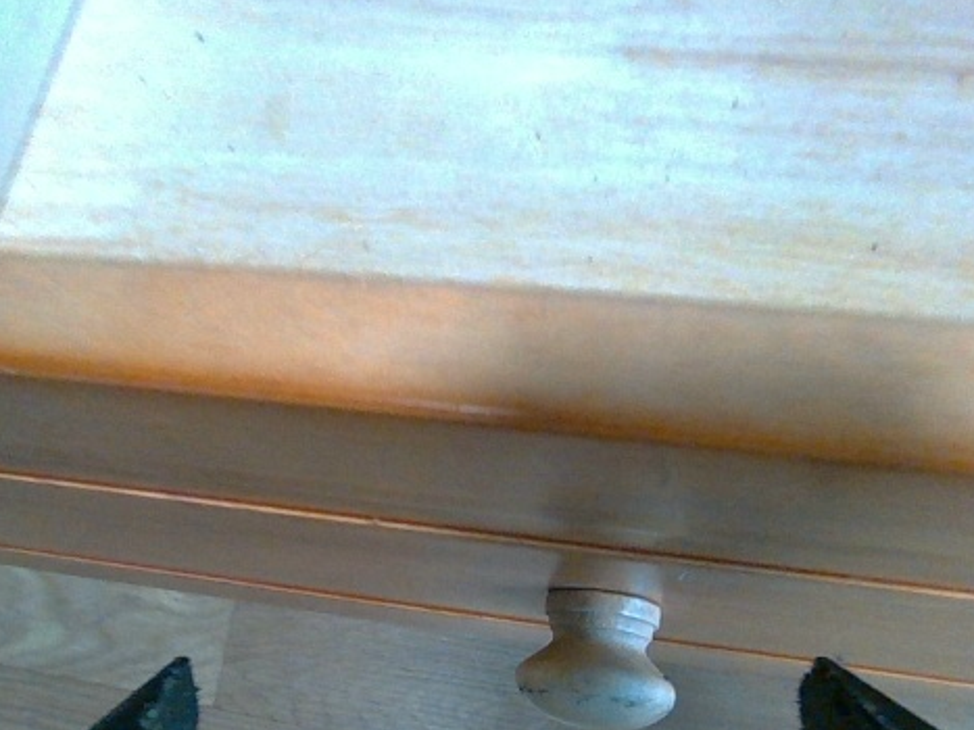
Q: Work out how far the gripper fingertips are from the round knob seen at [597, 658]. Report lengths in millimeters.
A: 28 mm
